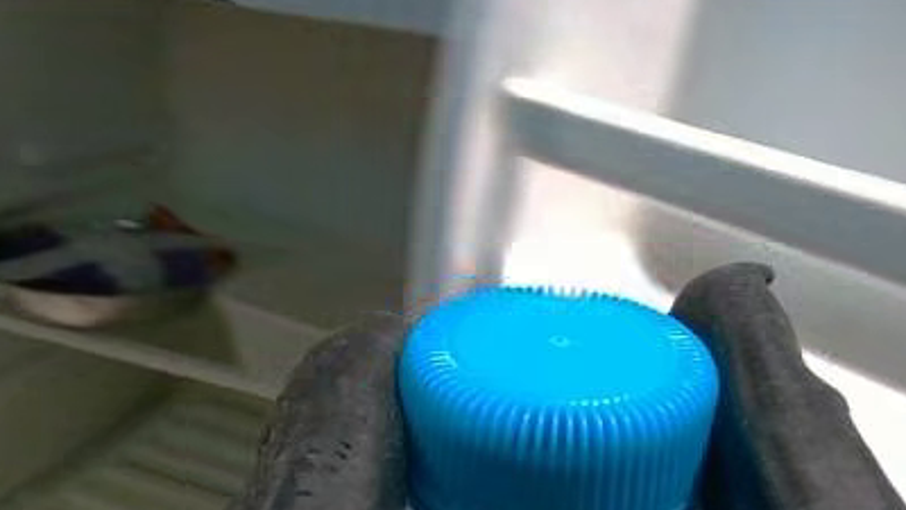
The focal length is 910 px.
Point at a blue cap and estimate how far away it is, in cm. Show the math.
Position in the image: (558, 409)
Endpoints: (408, 423), (704, 448)
Size in pixels = sqrt((704 - 408)**2 + (448 - 423)**2) = 297 px
Physical size ~ 2.5 cm
Depth = focal length * physical size / size in pixels = 910 * 2.5 / 297 = 7.7 cm
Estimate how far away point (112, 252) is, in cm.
61.4
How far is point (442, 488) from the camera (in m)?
0.08
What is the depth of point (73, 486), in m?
0.69
